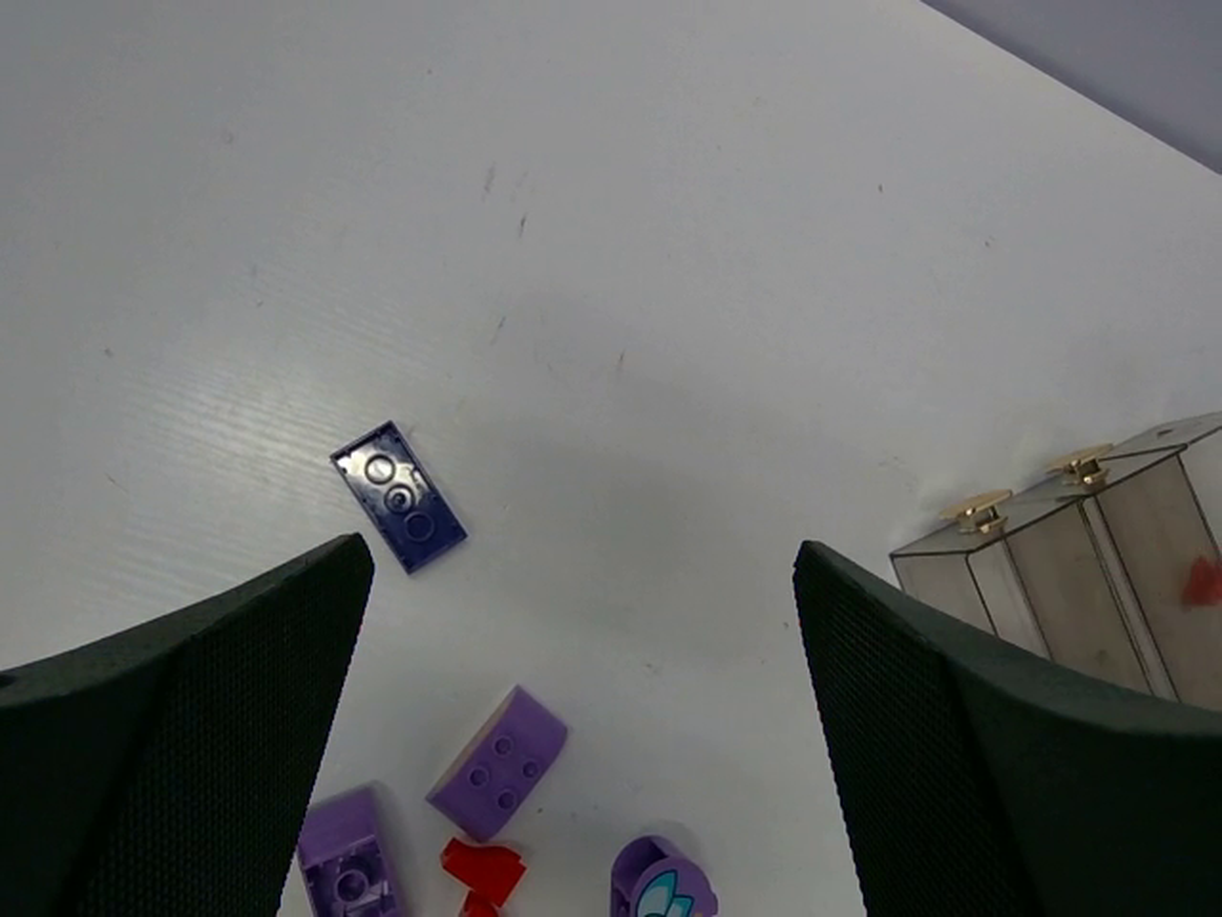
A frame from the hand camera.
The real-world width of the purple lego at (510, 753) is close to 0.03 metres.
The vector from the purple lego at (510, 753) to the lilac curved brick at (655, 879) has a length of 0.08 metres.
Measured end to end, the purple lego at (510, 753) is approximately 0.06 metres.
